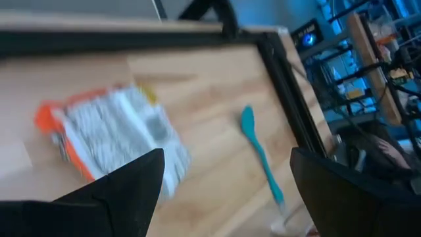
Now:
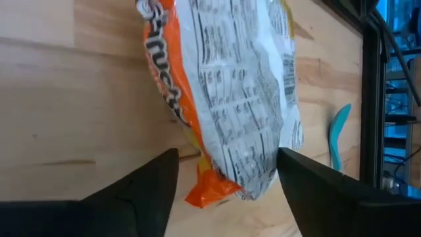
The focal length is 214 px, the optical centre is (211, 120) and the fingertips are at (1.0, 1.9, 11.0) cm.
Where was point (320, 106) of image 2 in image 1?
[225, 116]
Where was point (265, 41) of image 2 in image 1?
[131, 119]
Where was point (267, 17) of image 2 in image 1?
[129, 106]
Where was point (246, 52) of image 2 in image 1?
[118, 132]
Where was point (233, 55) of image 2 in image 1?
[110, 138]
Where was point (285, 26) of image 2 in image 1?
[144, 102]
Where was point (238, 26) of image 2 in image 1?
[109, 122]
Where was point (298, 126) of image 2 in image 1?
[180, 149]
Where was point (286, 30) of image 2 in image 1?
[146, 104]
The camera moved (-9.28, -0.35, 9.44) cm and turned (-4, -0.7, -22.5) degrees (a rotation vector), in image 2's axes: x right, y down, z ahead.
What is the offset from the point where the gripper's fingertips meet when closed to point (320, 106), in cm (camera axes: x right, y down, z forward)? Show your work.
Same point in image 1: (225, 116)
Lens distortion: small
Without the rotation = (225, 116) rotated by (4, 0.7, 22.5) degrees = (231, 108)
Shift in x = 231 − 320 = -89 px
Pixels from centre = 231 − 211 = 20 px
Depth = (focal length × move right − pixels from centre × move ahead) ÷ shift = (214 × (-9.28) − 20 × 9.44) ÷ (-89) = (-1985.92 − 188.8) ÷ (-89) = -2174.72 ÷ (-89) = 24.4 cm
Right of the camera = (x − centre x) × depth ÷ focal length = (320 − 211) × 24.4 ÷ 214 = 12.4 cm
Down from the camera = (y − centre y) × depth ÷ focal length = (106 − 120) × 24.4 ÷ 214 = -1.6 cm
Offset = (right, down, depth) − fingertips = (12.4, -1.6, 24.4) − (1.0, 1.9, 11.0) = (11.4, -3.5, 13.4) cm
Is that point where the fingertips would close? no
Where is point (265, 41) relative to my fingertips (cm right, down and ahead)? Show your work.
Same point in image 1: (131, 119)
Lens distortion: small
Without the rotation = (131, 119) rotated by (4, 0.7, 22.5) degrees = (143, 74)
Shift in x = 143 − 265 = -122 px
Pixels from centre = 143 − 211 = -68 px
Depth = (focal length × move right − pixels from centre × move ahead) ÷ shift = (214 × (-9.28) − (-68) × 9.44) ÷ (-122) = (-1985.92 − (-641.92)) ÷ (-122) = -1344 ÷ (-122) = 11.0 cm
Right of the camera = (x − centre x) × depth ÷ focal length = (265 − 211) × 11.0 ÷ 214 = 2.8 cm
Down from the camera = (y − centre y) × depth ÷ focal length = (41 − 120) × 11.0 ÷ 214 = -4.1 cm
Offset = (right, down, depth) − fingertips = (2.8, -4.1, 11.0) − (1.0, 1.9, 11.0) = (1.8, -6.0, 0.0) cm
Is that point where the fingertips would close? no
